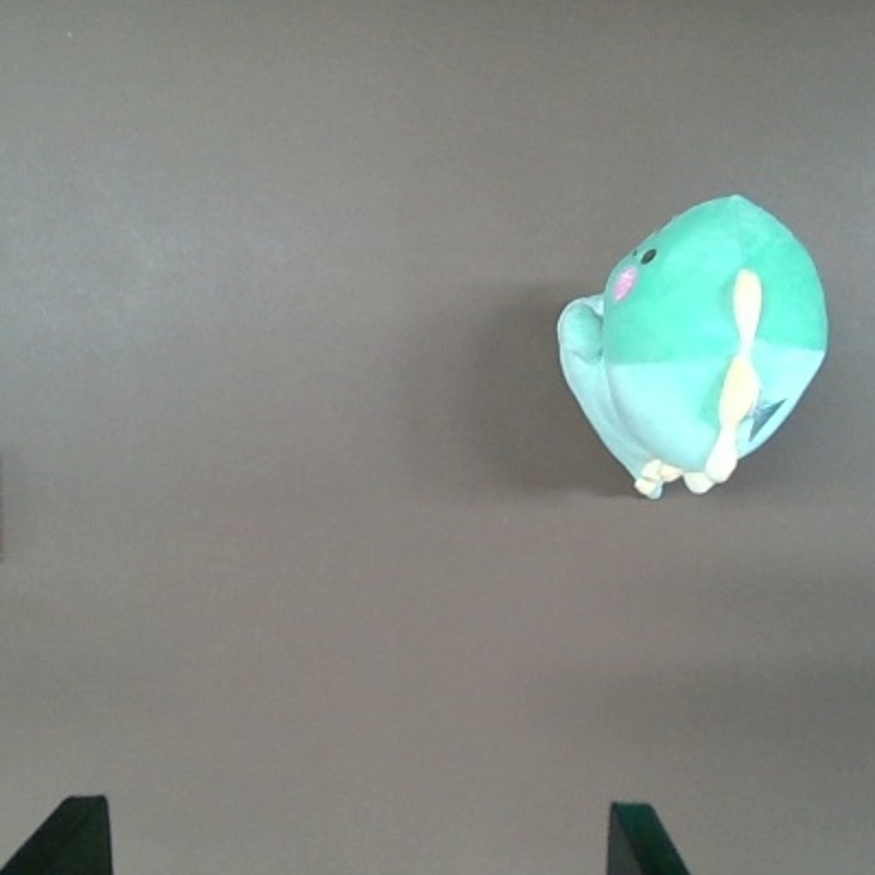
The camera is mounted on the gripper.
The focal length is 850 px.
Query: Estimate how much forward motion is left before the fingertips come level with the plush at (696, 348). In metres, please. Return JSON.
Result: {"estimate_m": 0.229}
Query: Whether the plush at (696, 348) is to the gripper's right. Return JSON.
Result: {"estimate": true}
